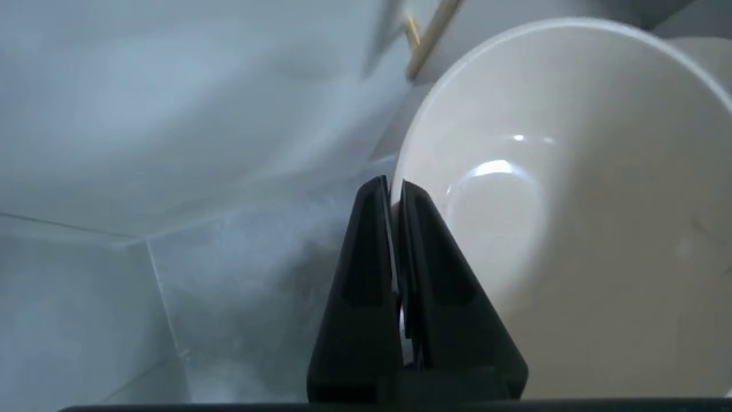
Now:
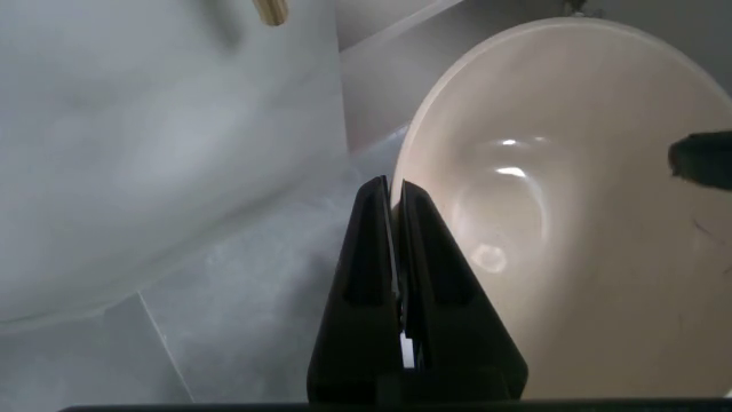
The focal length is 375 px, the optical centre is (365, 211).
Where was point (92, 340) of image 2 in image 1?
[113, 269]
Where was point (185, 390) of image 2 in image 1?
[171, 335]
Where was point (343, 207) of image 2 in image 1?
[341, 205]
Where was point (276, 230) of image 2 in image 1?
[280, 212]
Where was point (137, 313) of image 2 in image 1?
[144, 258]
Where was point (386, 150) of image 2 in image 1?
[385, 166]
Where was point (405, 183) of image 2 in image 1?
on the gripper
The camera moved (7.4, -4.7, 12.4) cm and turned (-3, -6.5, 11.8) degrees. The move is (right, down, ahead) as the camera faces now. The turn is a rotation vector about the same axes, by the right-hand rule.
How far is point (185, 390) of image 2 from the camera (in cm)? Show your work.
In image 1: (171, 335)
Lens distortion: small
Without the rotation = (171, 335) rotated by (3, 6.5, -11.8) degrees = (250, 339)
Shift in x = 250 - 185 = 65 px
Pixels from centre = 250 - 365 = -115 px
Depth = (focal length * move right - pixels from centre * move ahead) / shift = (375 * 7.4 - (-115) * 12.4) / 65 = (2775 - (-1426)) / 65 = 4201 / 65 = 64.6 cm
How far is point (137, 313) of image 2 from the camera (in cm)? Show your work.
In image 1: (144, 258)
Lens distortion: small
Without the rotation = (144, 258) rotated by (3, 6.5, -11.8) degrees = (210, 273)
Shift in x = 210 - 137 = 73 px
Pixels from centre = 210 - 365 = -155 px
Depth = (focal length * move right - pixels from centre * move ahead) / shift = (375 * 7.4 - (-155) * 12.4) / 73 = (2775 - (-1922)) / 73 = 4697 / 73 = 64.3 cm
